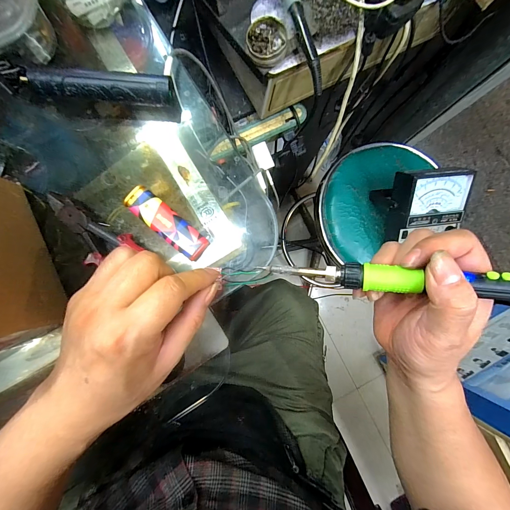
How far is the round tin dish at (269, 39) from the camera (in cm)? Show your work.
Opposite edges: (267, 16), (267, 68)
Physical size ≈ 5.8 cm
Apparent size = 68 − 16 = 52 px
Focal length ≈ 260 px
Distance = focal length × physical size / apparent size = 260 × 5.8 / 52 = 29.0 cm
